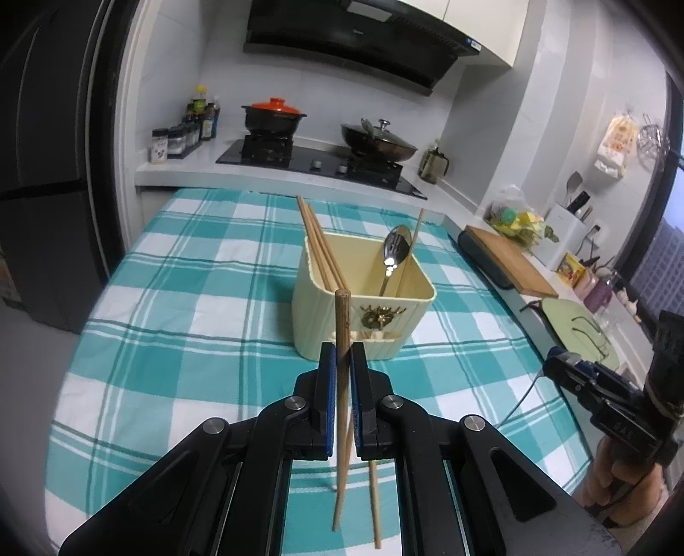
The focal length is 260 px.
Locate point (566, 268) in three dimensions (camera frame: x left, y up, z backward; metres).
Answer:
(-0.900, 0.058, -0.761)

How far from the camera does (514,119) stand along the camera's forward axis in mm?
725

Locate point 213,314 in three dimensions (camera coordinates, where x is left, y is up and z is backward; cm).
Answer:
(18.6, -4.5, -35.5)

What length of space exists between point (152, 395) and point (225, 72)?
1.275 metres

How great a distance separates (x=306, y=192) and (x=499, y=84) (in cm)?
101.1

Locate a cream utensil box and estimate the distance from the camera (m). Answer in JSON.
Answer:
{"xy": [385, 338], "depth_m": 0.345}

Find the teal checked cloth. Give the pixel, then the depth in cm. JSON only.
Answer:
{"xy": [193, 300], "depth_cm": 36.1}

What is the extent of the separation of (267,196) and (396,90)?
912mm

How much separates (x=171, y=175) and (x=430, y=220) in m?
0.846

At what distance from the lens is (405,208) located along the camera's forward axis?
2.712 ft

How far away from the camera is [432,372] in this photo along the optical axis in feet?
1.243

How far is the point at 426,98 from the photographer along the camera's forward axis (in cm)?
106.2

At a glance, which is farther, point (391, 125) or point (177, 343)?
point (391, 125)

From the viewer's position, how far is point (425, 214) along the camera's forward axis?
85.3 centimetres

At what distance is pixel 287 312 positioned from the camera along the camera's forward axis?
15.85 inches

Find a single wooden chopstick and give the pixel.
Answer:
(342,317)

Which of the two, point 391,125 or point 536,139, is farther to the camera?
point 391,125

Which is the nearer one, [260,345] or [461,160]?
[260,345]

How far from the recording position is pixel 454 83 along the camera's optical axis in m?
1.007

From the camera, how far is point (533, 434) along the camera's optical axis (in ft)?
0.998

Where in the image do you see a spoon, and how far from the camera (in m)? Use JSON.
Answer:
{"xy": [393, 252], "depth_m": 0.380}
